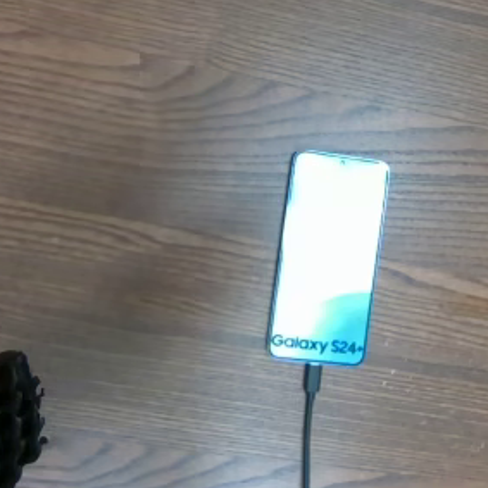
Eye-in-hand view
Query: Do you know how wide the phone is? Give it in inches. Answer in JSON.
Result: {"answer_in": 2.9}
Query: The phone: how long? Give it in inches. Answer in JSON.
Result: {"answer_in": 6.2}
